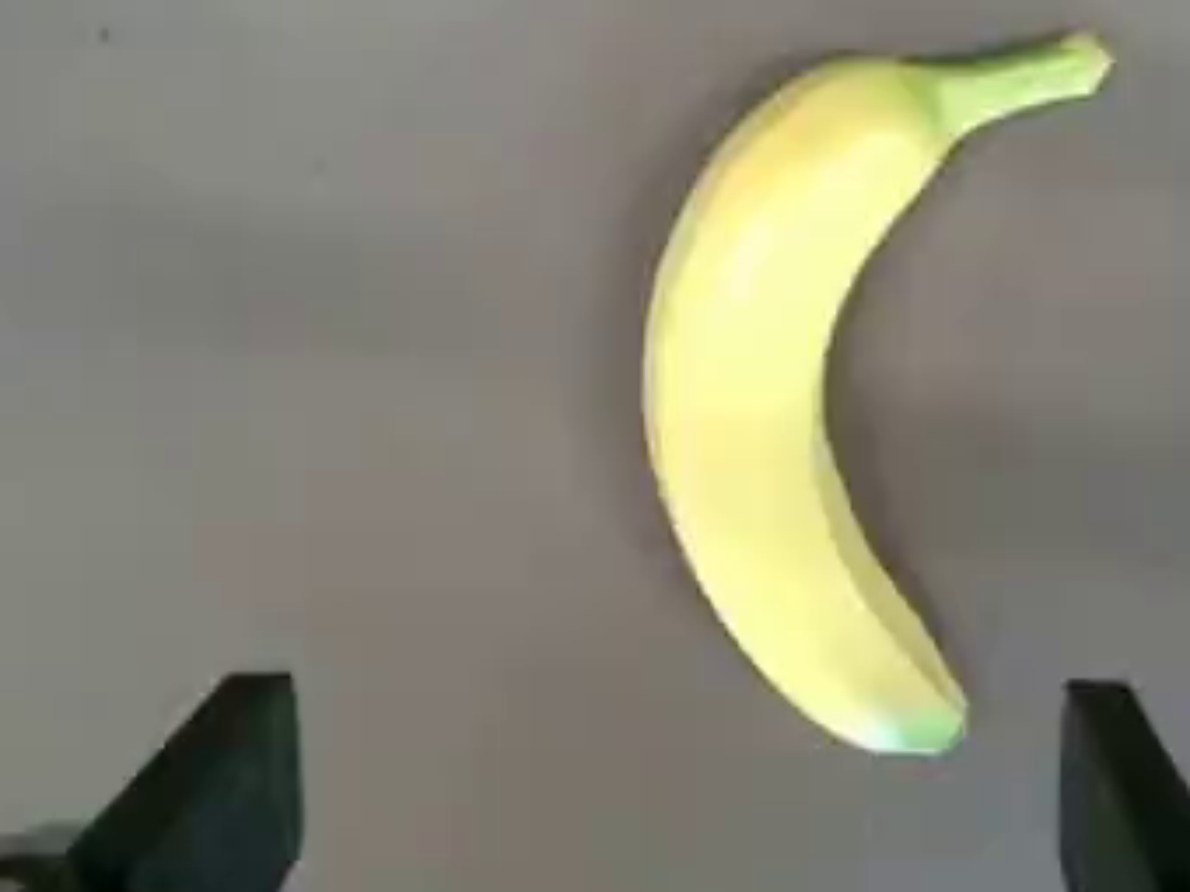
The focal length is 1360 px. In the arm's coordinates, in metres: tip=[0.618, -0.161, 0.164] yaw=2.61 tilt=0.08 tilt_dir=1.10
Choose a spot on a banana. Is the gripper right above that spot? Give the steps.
Banana: pixel (810, 383)
Going straight down, the gripper lands at: (727, 369)
Gap right in the picture ≈ 0.018 m
Gap up in the picture ≈ -0.005 m
Picture right, in the arm's axes = (cos(yaw), sin(yaw)) = (cos(2.61), sin(2.61)) = (-0.862, 0.507)
Picture up, in the arm's axes = (-sin(yaw), cos(yaw)) = (-0.507, -0.862)
Move = gap right × picture right + gap up × picture up = 0.018 × (-0.862, 0.507) + (-0.005) × (-0.507, -0.862) = (-0.013, 0.013) m
Target = tip + move = (0.618, -0.161) + (-0.013, 0.013) = (0.605, -0.148) m
Length of the move = √((-0.013)² + 0.013²) = 0.018 m
Lined up (within 0.02 m)? 0.018 < 0.02, so yes
